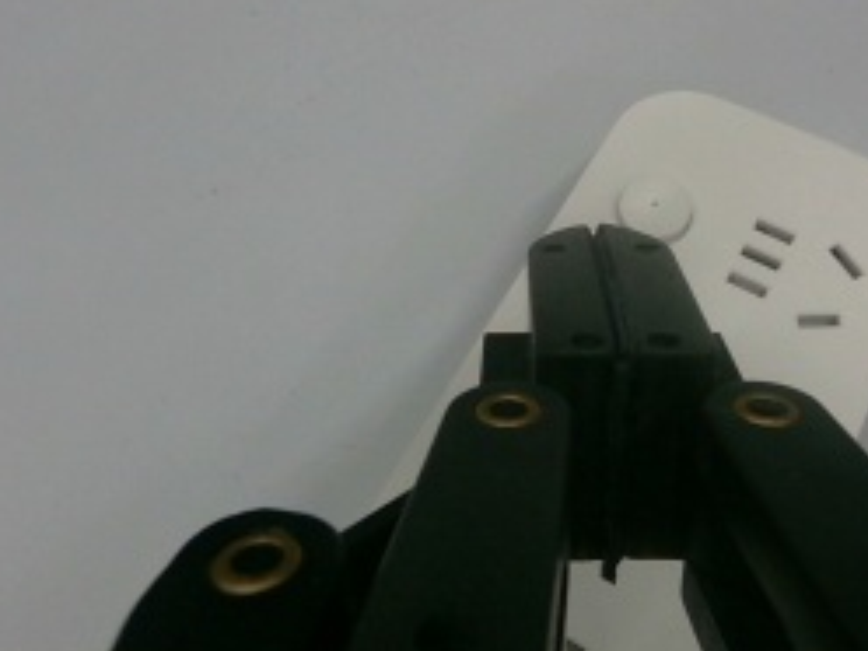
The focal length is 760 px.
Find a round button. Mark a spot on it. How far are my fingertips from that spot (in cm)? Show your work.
Where the fingertips would meet: pixel (572, 292), depth: about 10.8 cm
Round button: pixel (656, 208), depth: about 15.3 cm
Forward = object depth - fingertip depth = 15.3 - 10.8 = 4.5 cm
Right of the fingertips: about 1.9 cm
Down from the fingertips: about -1.9 cm
Straight-line distance = sqrt(forward^2 + right^2 + down^2) = sqrt(4.5^2 + 1.9^2 + (-1.9)^2) = 5.2 cm
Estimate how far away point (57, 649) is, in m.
0.157
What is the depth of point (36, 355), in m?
0.184
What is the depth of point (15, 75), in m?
0.221
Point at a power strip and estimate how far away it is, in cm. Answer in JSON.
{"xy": [792, 225], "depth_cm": 15.0}
